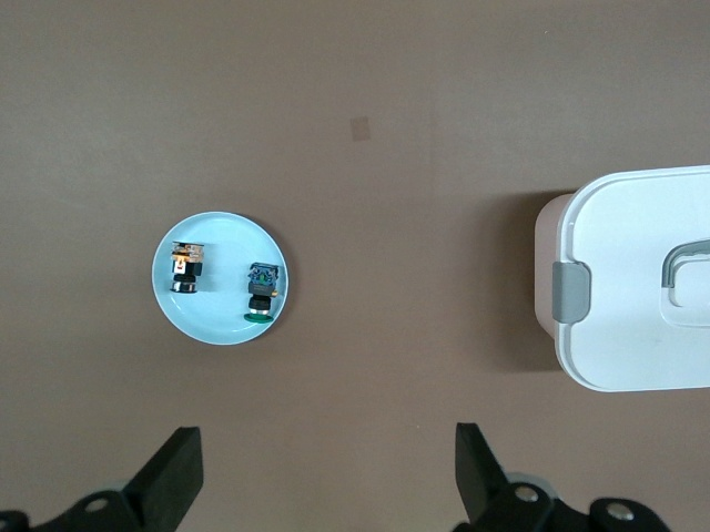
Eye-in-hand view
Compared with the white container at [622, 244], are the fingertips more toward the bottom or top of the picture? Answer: bottom
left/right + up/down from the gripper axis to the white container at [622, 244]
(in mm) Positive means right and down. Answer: (283, -65)
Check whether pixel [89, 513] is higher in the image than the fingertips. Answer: no
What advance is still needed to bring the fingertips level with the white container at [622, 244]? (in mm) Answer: 285
